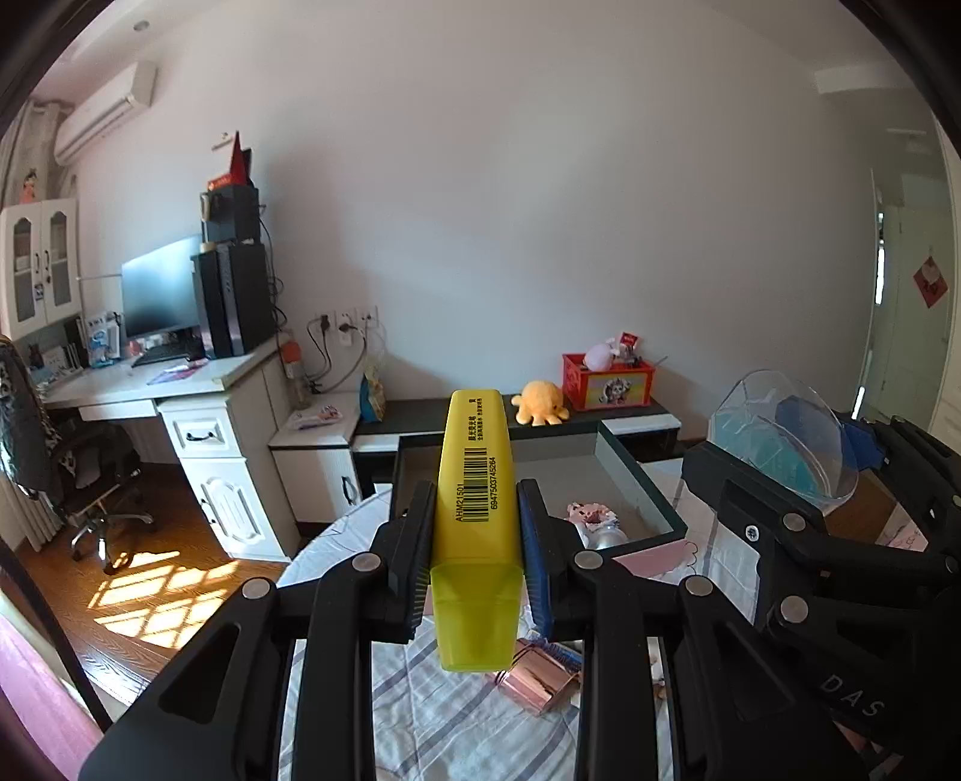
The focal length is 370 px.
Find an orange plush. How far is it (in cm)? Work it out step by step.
Position in the image: (541, 403)
Opposite edges: (515, 411), (564, 397)
Size in pixels = sqrt((564 - 515)**2 + (411 - 397)**2) = 51 px
Real size ~ 17.5 cm
Distance from the camera = focal length * real size / size in pixels = 370 * 17.5 / 51 = 127.0 cm
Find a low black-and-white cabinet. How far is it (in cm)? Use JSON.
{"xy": [637, 421], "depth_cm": 125.4}
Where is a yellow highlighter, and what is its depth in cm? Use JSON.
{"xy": [475, 499], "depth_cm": 10.7}
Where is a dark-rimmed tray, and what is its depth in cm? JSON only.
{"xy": [637, 481], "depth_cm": 38.8}
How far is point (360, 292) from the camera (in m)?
1.320
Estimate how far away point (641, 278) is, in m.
1.393
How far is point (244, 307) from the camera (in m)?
1.025
